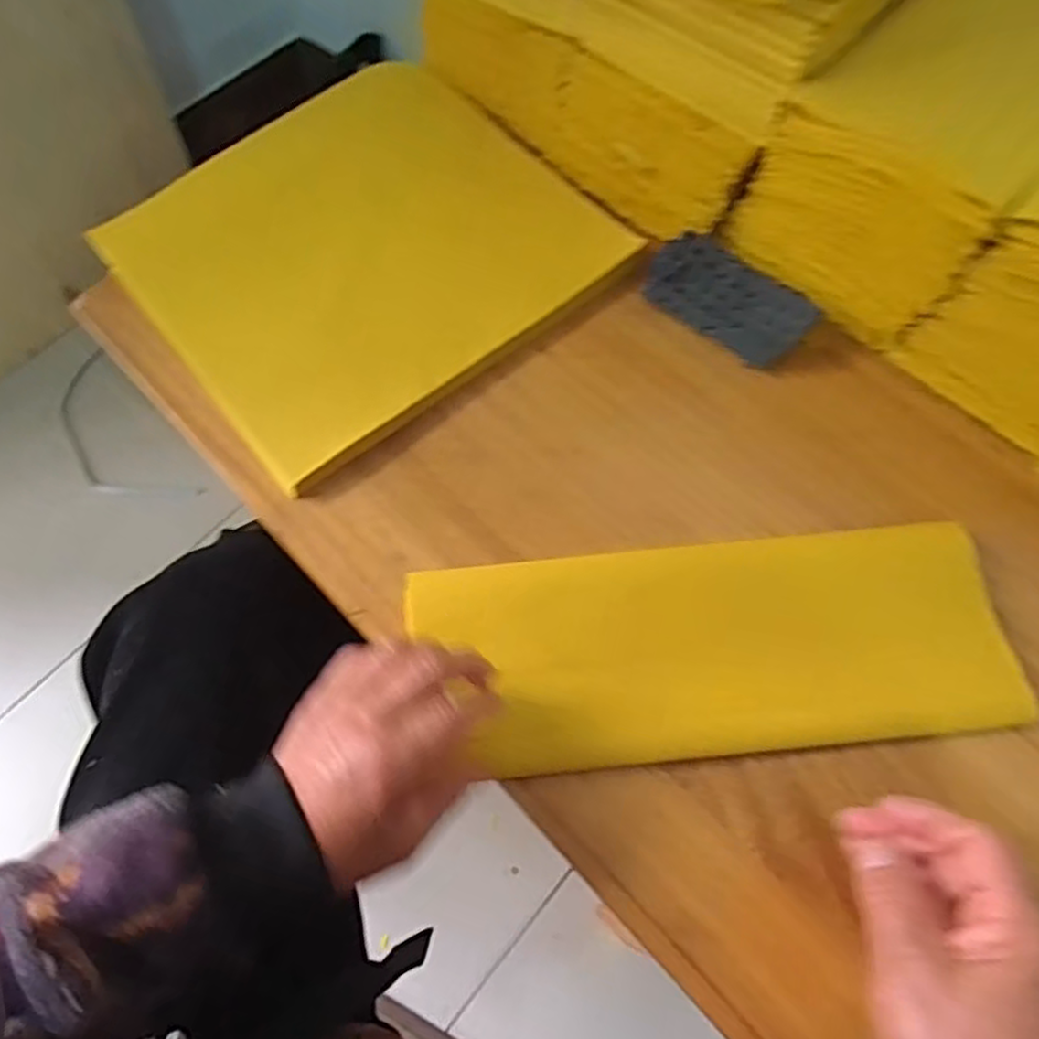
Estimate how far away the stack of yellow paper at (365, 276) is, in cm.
52.4
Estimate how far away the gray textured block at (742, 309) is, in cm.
48.2
